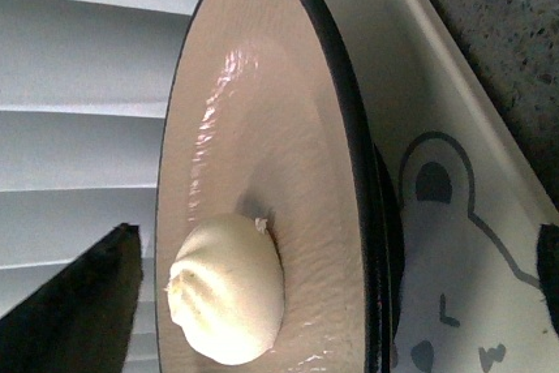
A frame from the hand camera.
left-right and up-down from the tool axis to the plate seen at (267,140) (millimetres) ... 15 left, then 45 down
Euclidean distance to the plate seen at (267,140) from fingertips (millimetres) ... 120
